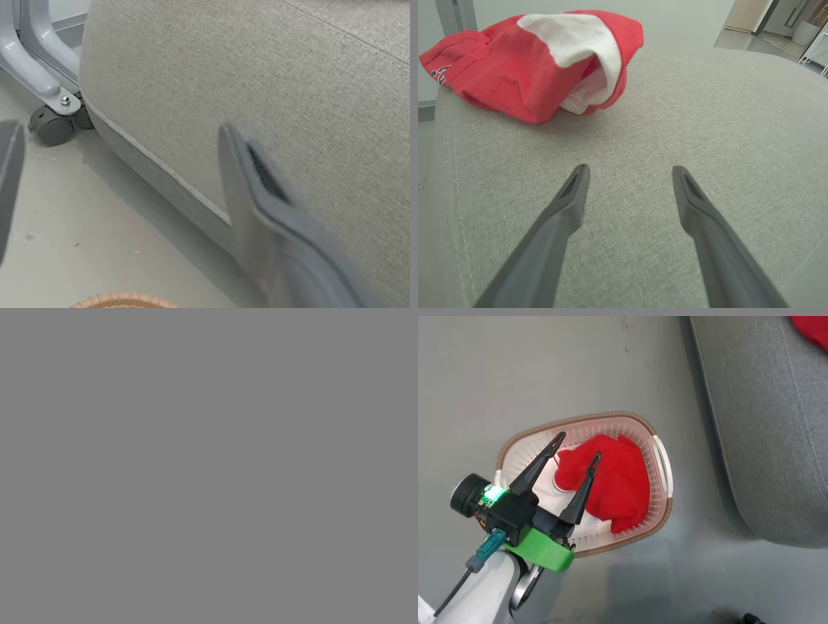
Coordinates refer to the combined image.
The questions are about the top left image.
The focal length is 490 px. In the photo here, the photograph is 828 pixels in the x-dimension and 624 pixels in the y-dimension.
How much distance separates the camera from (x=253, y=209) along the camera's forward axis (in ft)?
0.29

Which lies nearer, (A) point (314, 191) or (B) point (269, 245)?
(B) point (269, 245)

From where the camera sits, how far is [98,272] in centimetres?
55.1

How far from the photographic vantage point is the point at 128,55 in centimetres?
50.3

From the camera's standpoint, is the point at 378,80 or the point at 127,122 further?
the point at 127,122

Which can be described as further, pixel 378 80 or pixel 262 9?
pixel 262 9

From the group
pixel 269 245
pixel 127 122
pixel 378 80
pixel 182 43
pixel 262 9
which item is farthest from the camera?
pixel 127 122

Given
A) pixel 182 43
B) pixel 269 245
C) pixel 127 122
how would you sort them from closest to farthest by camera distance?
pixel 269 245 < pixel 182 43 < pixel 127 122

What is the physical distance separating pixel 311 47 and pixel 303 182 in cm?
11.0

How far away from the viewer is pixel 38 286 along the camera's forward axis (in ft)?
1.69

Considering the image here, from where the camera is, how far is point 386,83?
37.8cm

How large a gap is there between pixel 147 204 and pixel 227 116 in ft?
0.79

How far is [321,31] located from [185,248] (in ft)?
1.04

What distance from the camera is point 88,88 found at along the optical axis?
57.2cm

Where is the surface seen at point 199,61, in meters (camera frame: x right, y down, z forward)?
(-0.005, -0.085, 0.448)

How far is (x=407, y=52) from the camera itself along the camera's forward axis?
1.250 ft

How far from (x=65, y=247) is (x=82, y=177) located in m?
0.12

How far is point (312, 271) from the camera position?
0.257 feet

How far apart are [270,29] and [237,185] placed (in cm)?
33.6

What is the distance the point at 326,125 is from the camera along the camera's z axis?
398 mm

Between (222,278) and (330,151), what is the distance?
0.828 ft

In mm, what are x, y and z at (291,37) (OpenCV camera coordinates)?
(69, -94, 406)

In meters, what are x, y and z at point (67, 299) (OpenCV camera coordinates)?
(-0.146, 0.156, 0.516)
